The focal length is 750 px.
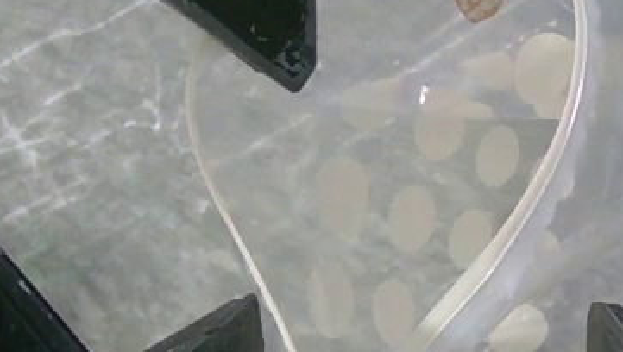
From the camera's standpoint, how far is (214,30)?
0.691 feet

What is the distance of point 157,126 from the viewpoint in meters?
0.49

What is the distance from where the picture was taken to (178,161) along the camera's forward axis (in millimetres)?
477

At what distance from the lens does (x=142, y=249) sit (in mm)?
464

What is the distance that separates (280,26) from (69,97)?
1.059 feet

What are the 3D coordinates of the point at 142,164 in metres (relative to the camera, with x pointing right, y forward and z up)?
(-0.100, 0.485, 0.006)

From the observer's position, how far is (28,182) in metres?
0.51

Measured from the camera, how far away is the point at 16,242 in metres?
0.49

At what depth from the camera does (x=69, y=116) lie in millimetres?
513

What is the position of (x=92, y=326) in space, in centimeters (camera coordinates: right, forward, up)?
(-12.4, 45.7, -8.8)

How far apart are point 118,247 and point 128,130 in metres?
0.07

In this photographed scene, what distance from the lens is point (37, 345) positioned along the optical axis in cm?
45.5

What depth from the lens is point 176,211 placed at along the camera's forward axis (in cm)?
46.6

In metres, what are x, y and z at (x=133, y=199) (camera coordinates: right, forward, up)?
(-0.104, 0.478, -0.015)
